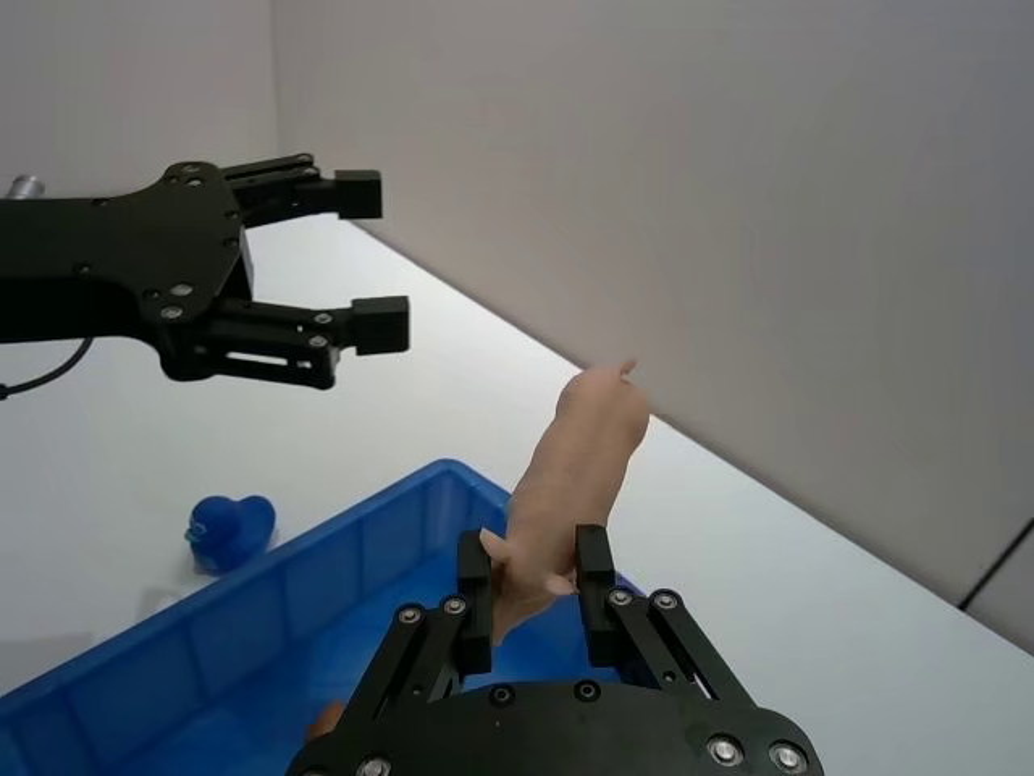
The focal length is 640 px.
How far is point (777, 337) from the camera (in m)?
0.48
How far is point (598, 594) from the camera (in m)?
0.16
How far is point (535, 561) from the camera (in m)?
0.17
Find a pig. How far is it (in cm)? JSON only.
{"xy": [569, 485], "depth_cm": 17.6}
